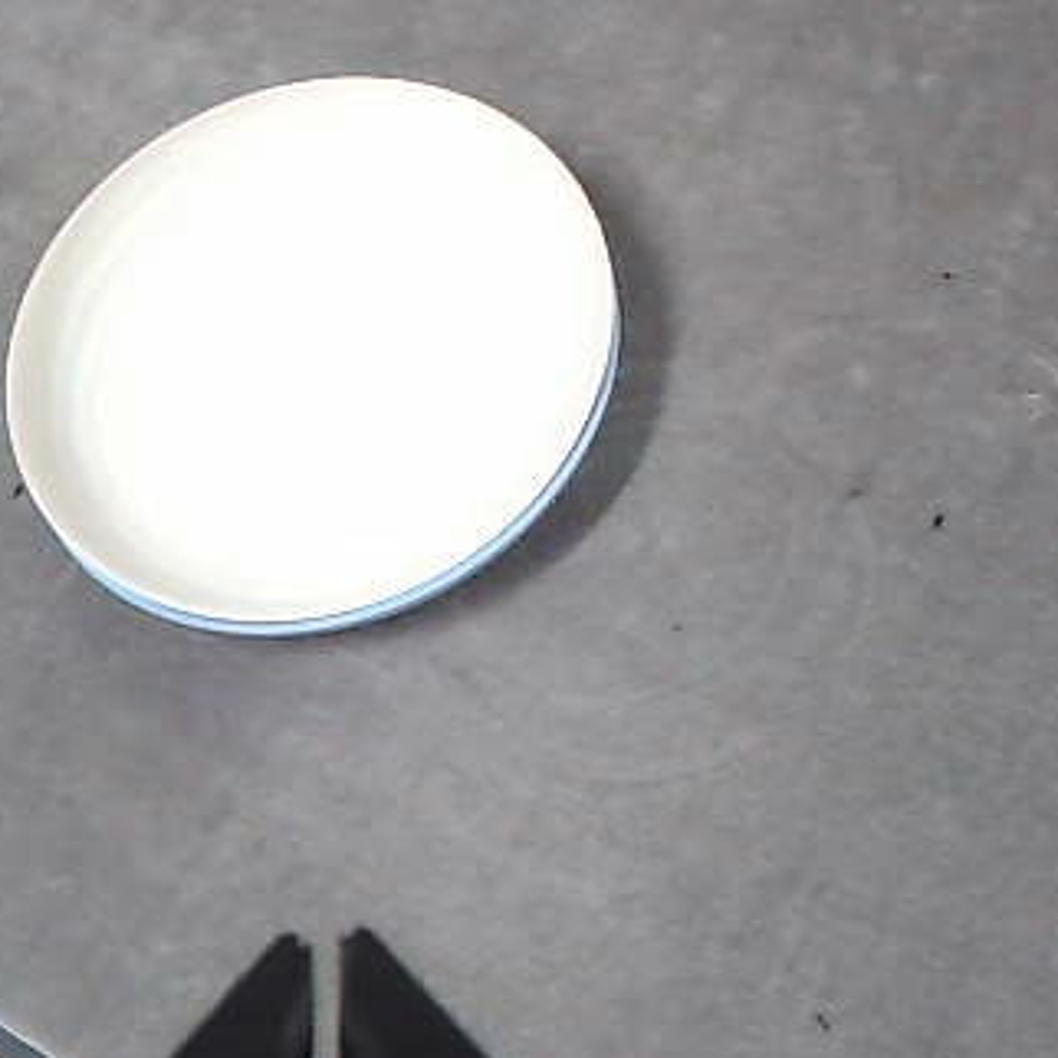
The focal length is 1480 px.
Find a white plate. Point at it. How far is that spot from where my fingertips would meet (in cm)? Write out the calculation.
Where the fingertips would meet: at (330, 981), depth ≈ 12.3 cm
White plate: at (310, 353), depth ≈ 50.4 cm
Ahead = object depth - fingertip depth = 50.4 - 12.3 = 38.1 cm
Right of the fingertips ≈ -0.4 cm
Down from the fingertips ≈ -12.3 cm
Straight-line distance = sqrt(ahead^2 + right^2 + down^2) = sqrt(38.1^2 + (-0.4)^2 + (-12.3)^2) = 40.0 cm
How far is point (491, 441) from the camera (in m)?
0.466
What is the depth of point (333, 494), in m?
0.475
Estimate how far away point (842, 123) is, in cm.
49.7
